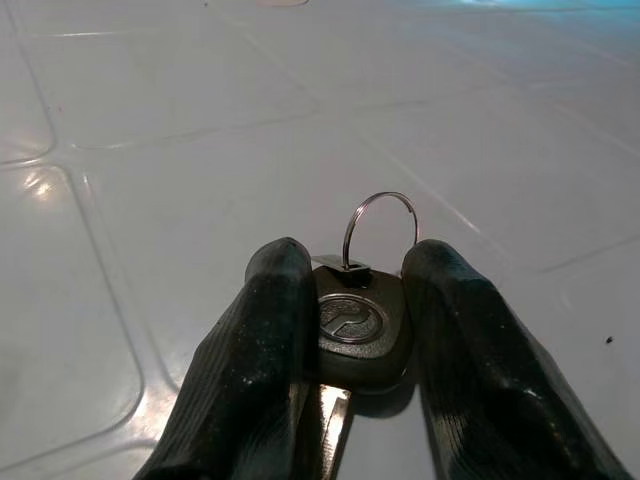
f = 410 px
[INFO] nearest to cam (the surface at (307, 194)|the surface at (69, 296)): surface at (69, 296)
[INFO] nearest to cam (the separate dark-headed key at (350, 325)|the surface at (152, 121)): separate dark-headed key at (350, 325)
[INFO] nearest to cam (the surface at (83, 232)|the surface at (121, 361)): surface at (121, 361)
[INFO] depth at the surface at (345, 105) (cm): 20.4
[INFO] estimated depth of the surface at (340, 140) (cm): 18.1
[INFO] distance from the separate dark-headed key at (350, 325) to the surface at (152, 121) (cm): 13.3
